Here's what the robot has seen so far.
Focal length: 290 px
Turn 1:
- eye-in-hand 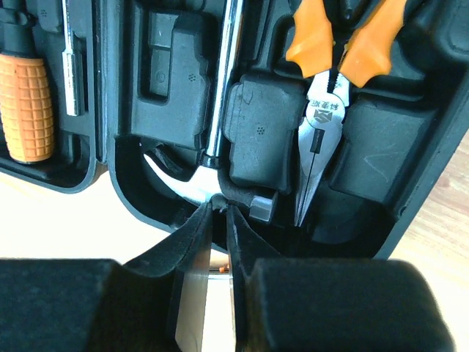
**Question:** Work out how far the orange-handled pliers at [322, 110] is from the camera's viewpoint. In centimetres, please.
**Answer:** The camera is 10.5 cm from the orange-handled pliers at [322, 110].

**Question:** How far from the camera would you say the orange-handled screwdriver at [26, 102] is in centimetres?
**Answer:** I'd say 15.3 cm.

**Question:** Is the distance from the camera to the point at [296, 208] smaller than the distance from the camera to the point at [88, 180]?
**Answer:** yes

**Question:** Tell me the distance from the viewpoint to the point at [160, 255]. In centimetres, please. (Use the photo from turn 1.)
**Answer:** About 8.2 cm.

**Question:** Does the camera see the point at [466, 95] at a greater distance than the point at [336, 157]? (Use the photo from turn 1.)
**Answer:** no

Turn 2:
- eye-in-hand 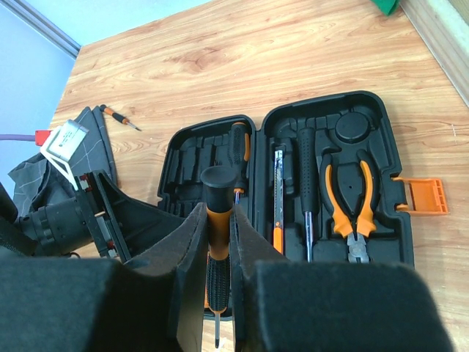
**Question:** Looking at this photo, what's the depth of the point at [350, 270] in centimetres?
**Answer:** Close to 3.3 cm.

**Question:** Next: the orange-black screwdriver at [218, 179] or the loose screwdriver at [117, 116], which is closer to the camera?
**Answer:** The orange-black screwdriver, it seems.

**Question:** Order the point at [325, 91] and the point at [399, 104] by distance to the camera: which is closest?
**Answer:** The point at [399, 104] is nearer.

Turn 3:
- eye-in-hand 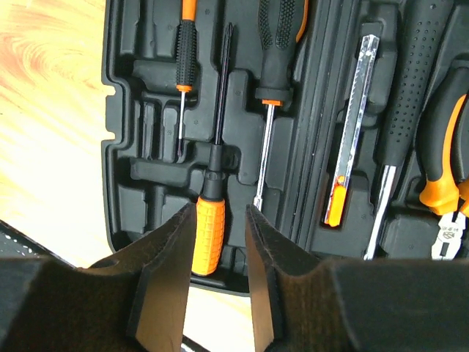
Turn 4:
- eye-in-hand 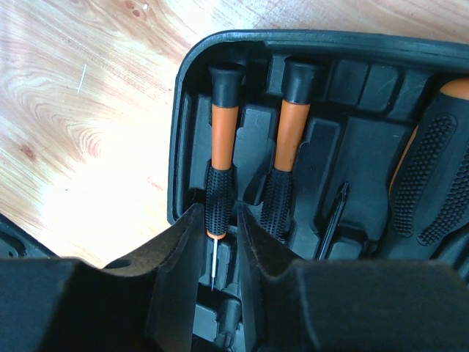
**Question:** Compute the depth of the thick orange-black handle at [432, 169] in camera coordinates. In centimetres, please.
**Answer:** About 10.1 cm from the camera.

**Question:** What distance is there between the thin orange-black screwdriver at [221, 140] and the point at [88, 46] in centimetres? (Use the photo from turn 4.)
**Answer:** About 11.0 cm.

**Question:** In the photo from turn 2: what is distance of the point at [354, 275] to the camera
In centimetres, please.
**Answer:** Roughly 3.3 cm from the viewpoint.

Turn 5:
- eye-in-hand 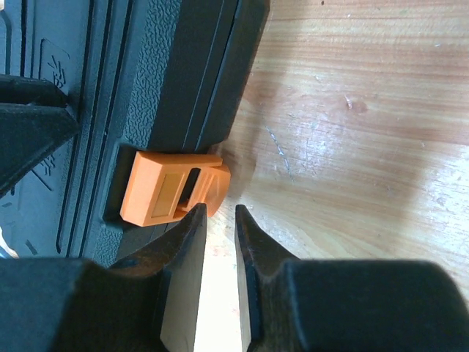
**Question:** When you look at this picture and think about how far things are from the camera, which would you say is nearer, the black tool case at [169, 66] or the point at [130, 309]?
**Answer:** The point at [130, 309] is nearer the lens.

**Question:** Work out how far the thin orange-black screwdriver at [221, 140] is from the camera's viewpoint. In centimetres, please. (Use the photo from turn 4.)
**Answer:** Roughly 13.4 cm.

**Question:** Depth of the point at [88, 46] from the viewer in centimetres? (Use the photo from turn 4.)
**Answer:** Depth: 17.1 cm.

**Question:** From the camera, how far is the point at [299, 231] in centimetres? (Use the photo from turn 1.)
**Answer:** 13.0 cm, roughly.

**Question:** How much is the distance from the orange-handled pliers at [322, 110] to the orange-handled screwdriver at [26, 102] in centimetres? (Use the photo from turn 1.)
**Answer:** It comes to 15.4 cm.

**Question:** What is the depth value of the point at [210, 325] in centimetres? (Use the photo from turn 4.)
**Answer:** Around 21.3 cm.

